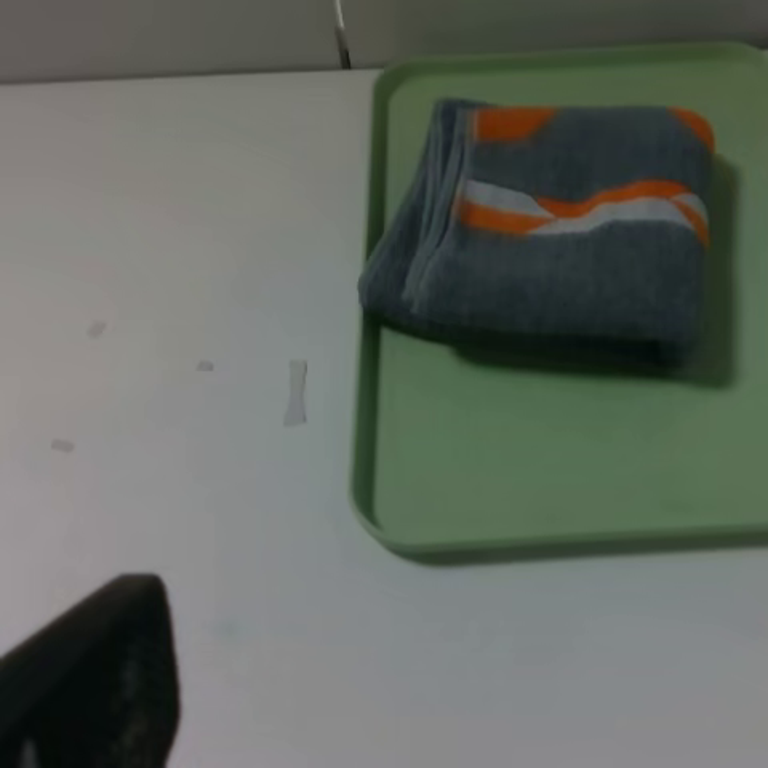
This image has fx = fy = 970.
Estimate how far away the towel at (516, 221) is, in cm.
51.3
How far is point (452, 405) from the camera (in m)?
0.48
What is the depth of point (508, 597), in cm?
41.3
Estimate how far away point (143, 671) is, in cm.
11.3
